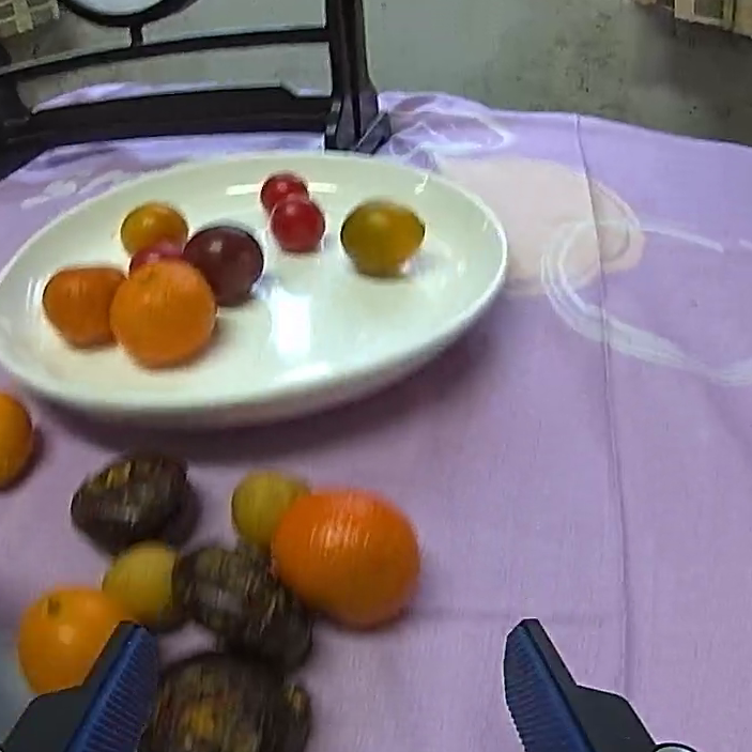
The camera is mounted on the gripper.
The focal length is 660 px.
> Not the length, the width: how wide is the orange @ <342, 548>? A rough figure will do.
approximately 4 centimetres
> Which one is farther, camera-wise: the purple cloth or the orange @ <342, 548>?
the purple cloth
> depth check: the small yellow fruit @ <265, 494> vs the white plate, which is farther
the white plate
